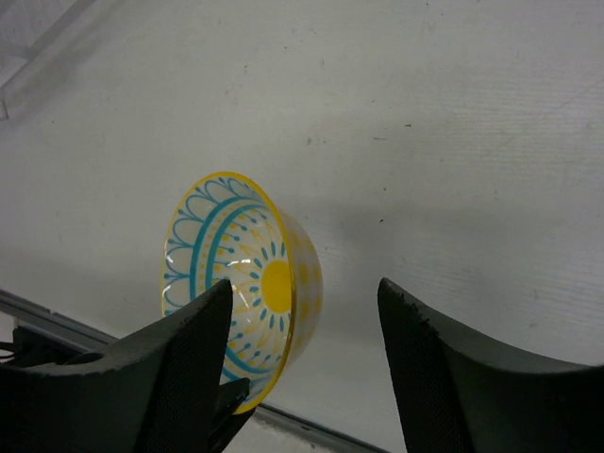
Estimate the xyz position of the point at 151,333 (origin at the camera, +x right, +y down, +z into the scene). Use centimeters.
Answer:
(-3.8, 2.4, 8.9)

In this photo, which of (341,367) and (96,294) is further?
(96,294)

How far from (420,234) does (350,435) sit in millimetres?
202

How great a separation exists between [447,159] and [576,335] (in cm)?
15.1

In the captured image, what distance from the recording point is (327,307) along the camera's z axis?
0.336m

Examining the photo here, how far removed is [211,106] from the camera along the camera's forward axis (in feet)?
1.193

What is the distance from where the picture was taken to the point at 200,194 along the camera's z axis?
7.68 inches

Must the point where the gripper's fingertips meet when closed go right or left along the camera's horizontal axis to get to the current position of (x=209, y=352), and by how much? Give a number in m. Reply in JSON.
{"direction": "left", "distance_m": 0.027}

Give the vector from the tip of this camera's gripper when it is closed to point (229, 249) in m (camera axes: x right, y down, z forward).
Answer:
(-0.044, -0.008, 0.062)

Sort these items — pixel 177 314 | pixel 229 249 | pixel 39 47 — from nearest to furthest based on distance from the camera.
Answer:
pixel 177 314 → pixel 229 249 → pixel 39 47

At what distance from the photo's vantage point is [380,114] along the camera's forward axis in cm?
29.3

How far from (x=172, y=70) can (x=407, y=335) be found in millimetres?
382

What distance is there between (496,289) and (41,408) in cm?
28.5

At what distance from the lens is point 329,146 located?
1.033ft

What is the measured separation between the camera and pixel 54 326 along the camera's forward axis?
539 mm

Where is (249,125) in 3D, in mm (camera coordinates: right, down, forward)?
(-56, -100, 347)

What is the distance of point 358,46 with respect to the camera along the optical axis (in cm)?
29.3

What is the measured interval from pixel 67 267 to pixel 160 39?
0.333 metres

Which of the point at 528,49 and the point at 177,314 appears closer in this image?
the point at 177,314

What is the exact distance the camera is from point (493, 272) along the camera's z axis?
27.1 cm

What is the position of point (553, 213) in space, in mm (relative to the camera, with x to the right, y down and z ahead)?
(166, -13, 250)

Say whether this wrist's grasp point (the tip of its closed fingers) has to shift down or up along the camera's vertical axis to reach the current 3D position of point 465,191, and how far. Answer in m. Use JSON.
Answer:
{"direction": "up", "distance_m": 0.048}

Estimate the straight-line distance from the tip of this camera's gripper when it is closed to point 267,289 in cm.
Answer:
6.2

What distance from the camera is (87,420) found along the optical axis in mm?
53

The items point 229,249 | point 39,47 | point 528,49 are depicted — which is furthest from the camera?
point 39,47

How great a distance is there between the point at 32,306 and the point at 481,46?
0.676 meters

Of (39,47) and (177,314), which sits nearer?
(177,314)
